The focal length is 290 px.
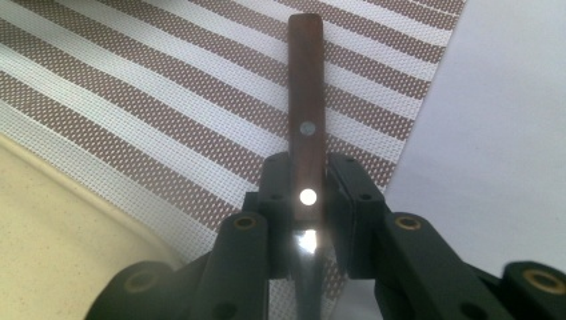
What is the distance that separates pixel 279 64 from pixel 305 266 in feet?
0.297

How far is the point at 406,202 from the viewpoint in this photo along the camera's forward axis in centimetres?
10.9

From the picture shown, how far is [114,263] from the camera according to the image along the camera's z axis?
100 millimetres

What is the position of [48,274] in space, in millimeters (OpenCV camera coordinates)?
(-80, 39, 99)

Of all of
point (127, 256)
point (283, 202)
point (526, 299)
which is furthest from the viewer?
point (127, 256)

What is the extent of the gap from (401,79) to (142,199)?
0.394 feet

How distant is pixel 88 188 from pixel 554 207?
175mm

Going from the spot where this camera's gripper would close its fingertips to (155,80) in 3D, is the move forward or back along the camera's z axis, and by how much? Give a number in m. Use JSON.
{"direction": "forward", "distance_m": 0.019}

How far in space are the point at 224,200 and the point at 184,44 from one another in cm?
8.0

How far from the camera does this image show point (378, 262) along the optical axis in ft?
0.224

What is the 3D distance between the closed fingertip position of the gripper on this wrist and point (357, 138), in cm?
2.8

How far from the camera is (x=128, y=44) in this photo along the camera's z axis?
139 millimetres

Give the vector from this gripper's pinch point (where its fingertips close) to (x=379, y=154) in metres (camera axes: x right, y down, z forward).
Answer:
(0.030, -0.009, 0.004)

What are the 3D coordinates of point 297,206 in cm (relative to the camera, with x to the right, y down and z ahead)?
(0.4, 1.4, 8.5)

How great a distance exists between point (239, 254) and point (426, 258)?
0.036 meters

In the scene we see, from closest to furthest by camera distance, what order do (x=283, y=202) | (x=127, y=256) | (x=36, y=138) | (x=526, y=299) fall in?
(x=526, y=299)
(x=283, y=202)
(x=127, y=256)
(x=36, y=138)

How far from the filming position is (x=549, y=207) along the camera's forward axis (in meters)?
0.107

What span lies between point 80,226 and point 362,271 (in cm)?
9.9

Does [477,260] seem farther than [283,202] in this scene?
Yes

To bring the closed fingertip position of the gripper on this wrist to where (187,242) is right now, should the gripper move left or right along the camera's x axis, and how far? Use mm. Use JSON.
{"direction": "left", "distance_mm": 43}

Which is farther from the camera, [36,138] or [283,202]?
[36,138]

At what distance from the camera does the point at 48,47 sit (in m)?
0.139

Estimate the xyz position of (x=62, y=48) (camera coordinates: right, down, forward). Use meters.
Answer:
(-0.107, -0.054, 0.139)

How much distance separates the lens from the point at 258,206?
0.072m

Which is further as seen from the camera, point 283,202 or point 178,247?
point 178,247

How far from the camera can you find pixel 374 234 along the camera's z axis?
6.9 cm

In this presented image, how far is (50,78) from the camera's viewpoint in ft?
0.437
